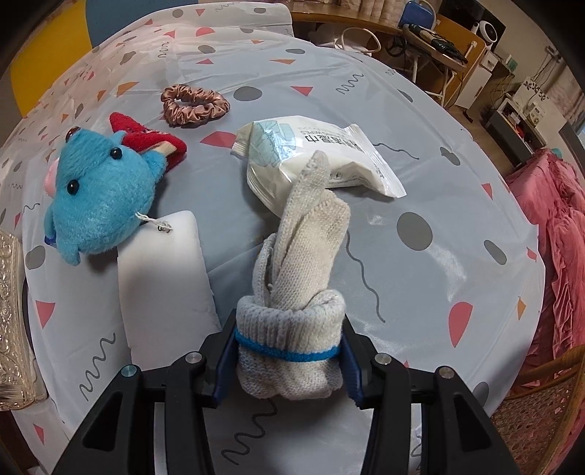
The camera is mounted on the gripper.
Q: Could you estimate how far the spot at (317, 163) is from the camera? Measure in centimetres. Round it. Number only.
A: 11
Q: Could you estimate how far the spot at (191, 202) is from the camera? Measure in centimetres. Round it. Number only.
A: 15
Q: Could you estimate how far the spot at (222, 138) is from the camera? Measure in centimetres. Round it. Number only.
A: 17
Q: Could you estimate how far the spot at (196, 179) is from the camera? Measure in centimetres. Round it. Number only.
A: 16
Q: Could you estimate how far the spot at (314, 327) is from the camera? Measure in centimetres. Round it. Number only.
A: 8
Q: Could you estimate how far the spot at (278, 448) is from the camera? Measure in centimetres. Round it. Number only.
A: 10
